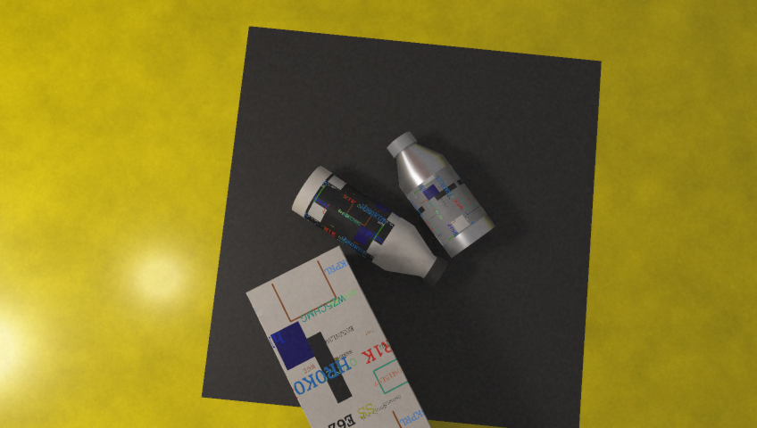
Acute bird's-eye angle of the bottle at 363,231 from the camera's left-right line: 33°
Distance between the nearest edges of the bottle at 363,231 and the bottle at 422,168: 0.6 centimetres
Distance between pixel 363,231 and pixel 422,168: 8.7 centimetres
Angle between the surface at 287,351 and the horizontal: 0°
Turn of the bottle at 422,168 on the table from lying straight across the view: 54°
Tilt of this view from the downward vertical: 8°
